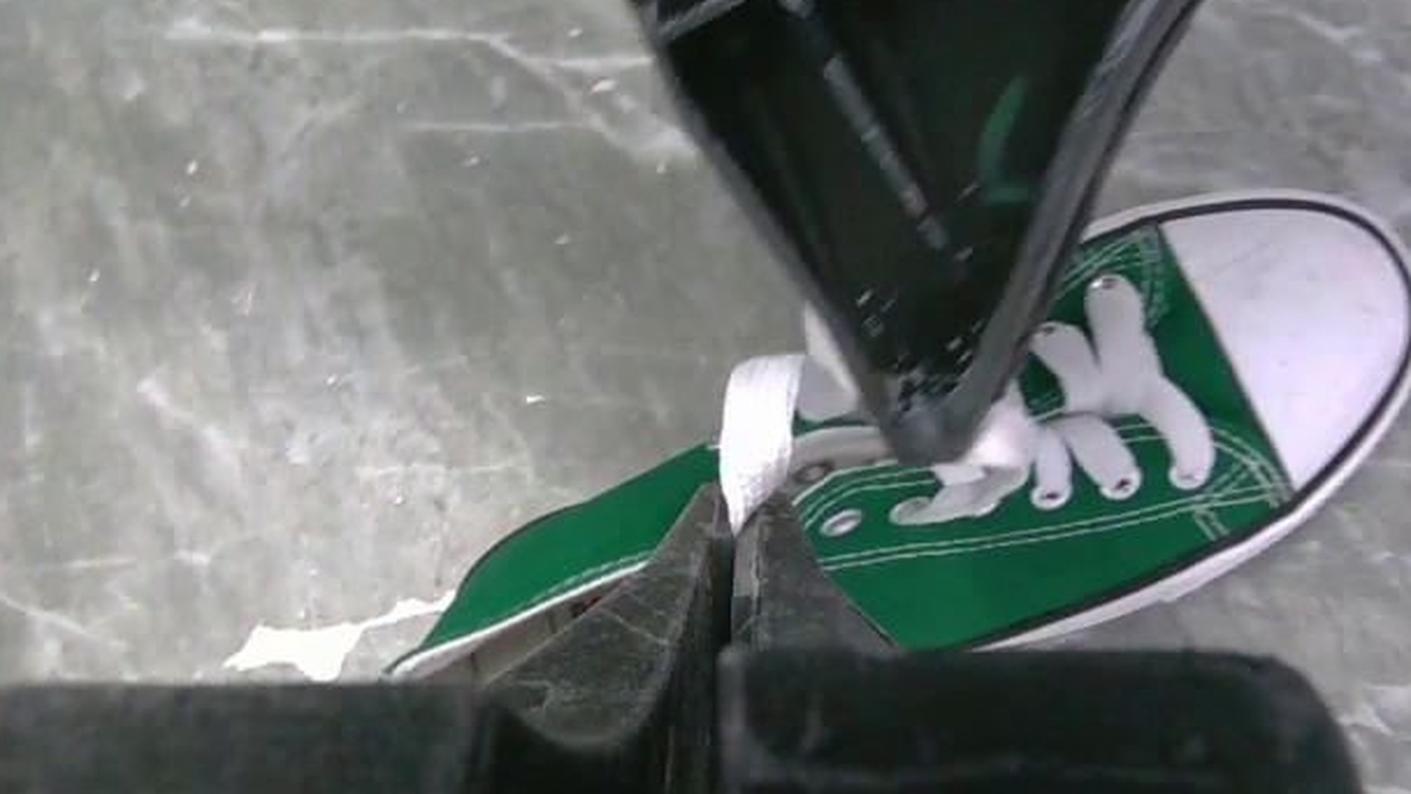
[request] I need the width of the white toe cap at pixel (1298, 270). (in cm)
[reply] 5.0
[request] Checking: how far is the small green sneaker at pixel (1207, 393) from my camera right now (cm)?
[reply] 23.5
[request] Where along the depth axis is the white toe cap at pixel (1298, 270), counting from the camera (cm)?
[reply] 23.6
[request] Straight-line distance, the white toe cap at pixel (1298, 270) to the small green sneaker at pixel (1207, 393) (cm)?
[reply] 3.7
